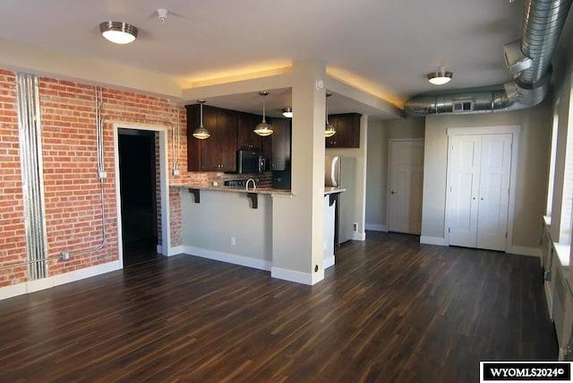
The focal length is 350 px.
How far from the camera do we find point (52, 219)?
13.9 ft

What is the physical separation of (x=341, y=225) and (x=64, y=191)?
432 cm

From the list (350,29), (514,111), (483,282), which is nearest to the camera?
(350,29)

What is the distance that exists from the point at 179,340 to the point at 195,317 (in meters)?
0.45

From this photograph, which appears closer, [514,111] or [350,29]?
[350,29]

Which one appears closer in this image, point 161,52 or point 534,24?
point 534,24

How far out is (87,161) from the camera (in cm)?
455

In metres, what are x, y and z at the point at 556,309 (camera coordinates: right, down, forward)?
(2.44, 1.06, 3.18)

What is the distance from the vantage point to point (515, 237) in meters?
5.91

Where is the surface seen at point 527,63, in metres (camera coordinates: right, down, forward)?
(2.02, -1.07, 2.94)

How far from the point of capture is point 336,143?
6.86 meters

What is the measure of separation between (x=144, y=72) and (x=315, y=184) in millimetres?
2800

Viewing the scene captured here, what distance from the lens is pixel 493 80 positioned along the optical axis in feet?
16.7

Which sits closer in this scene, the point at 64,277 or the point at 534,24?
the point at 534,24

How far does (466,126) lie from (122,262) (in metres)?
5.99

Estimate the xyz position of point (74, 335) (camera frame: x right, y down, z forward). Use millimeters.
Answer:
(-1829, 1238, 3039)

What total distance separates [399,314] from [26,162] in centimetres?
438

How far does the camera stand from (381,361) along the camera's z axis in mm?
2670

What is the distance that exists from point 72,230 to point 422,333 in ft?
13.8

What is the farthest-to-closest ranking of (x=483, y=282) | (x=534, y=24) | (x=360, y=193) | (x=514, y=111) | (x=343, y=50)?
(x=360, y=193) → (x=514, y=111) → (x=483, y=282) → (x=343, y=50) → (x=534, y=24)

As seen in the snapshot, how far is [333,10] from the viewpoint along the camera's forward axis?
2.76 metres

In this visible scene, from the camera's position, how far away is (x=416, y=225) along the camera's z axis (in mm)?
7379

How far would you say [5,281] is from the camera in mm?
3863
